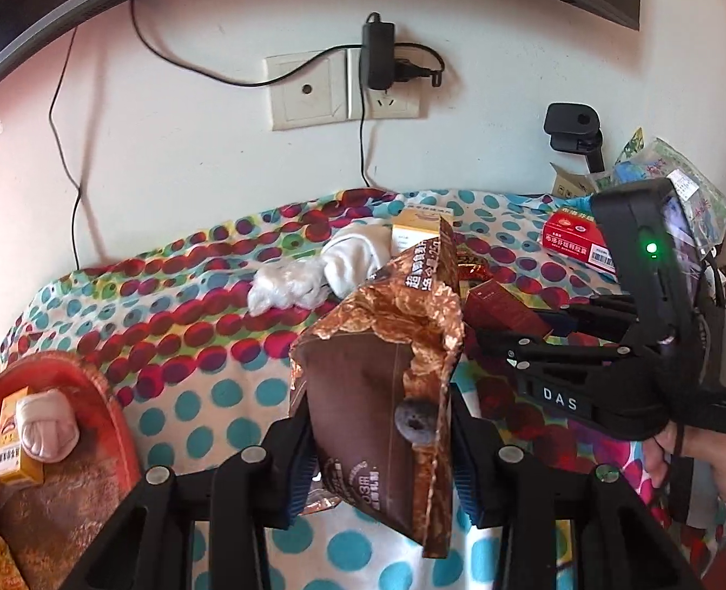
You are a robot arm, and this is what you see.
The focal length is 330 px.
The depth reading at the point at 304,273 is 10.4 in.
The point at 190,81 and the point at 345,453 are 14.2 in apart.
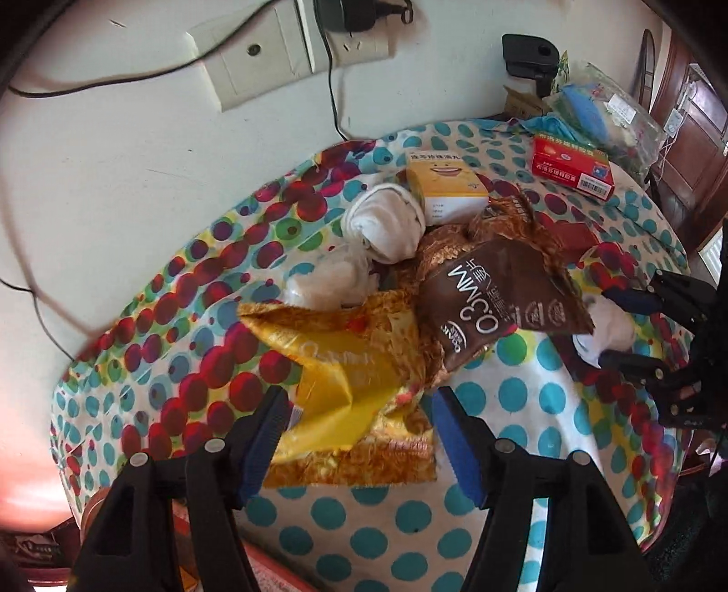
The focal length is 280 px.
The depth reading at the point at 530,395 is 6.6 in.
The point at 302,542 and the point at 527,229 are 9.7 in apart.
